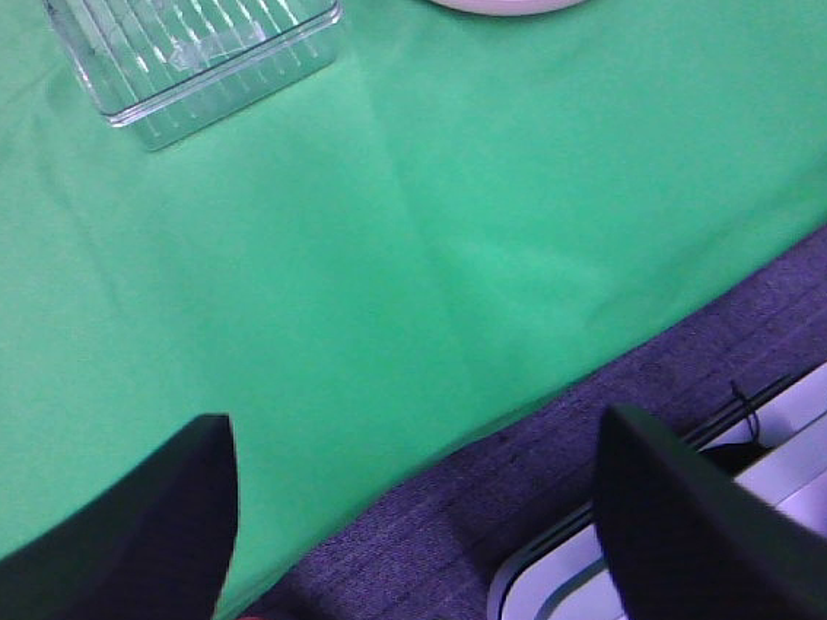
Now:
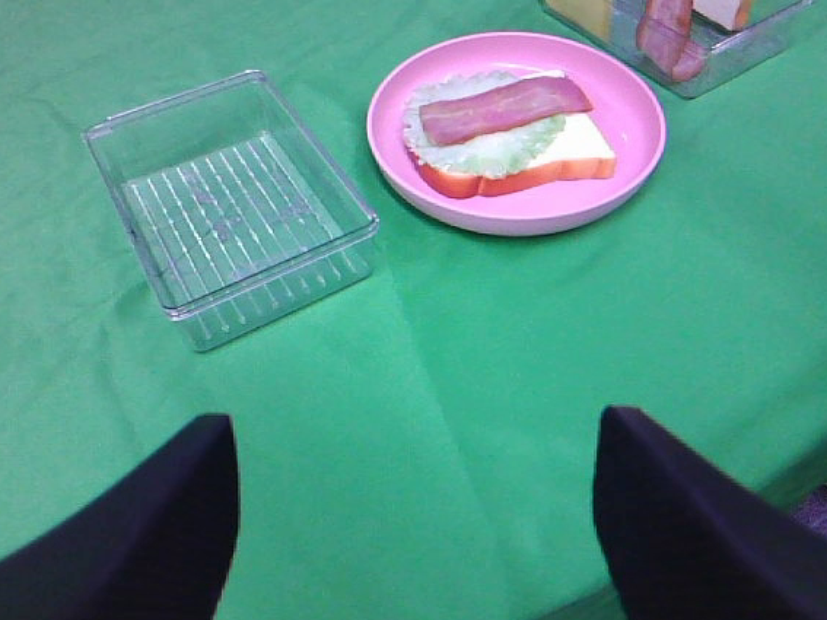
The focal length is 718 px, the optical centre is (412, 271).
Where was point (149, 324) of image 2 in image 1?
[88, 114]
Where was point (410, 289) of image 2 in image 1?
[380, 78]
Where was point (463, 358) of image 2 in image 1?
[437, 162]
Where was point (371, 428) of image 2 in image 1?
[340, 239]
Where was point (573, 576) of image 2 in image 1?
[535, 385]
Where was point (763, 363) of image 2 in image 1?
[748, 171]
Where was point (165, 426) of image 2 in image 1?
[123, 234]
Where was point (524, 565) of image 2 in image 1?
[489, 374]
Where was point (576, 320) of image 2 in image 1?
[560, 119]
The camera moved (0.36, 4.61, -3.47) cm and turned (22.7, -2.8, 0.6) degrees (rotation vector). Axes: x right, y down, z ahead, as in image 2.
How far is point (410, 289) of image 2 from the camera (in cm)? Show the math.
Same point in image 1: (380, 78)
Lens distortion: small
Without the rotation = (380, 78) rotated by (-22.7, 2.8, -0.6) degrees = (415, 368)
Disparity in y = 368 - 289 = 79 px
Pixels from centre = 368 - 271 = 97 px
Depth = (focal length × move down - pixels from centre × move ahead) / disparity = (718 × 4.61 - 97 × (-3.47)) / 79 = (3309.98 - (-336.59)) / 79 = 3646.57 / 79 = 46.2 cm
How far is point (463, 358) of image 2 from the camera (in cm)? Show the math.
Same point in image 1: (437, 162)
Lens distortion: small
Without the rotation = (437, 162) rotated by (-22.7, 2.8, -0.6) degrees = (474, 451)
Disparity in y = 451 - 358 = 93 px
Pixels from centre = 451 - 271 = 180 px
Depth = (focal length × move down - pixels from centre × move ahead) / disparity = (718 × 4.61 - 180 × (-3.47)) / 93 = (3309.98 - (-624.6)) / 93 = 3934.58 / 93 = 42.3 cm
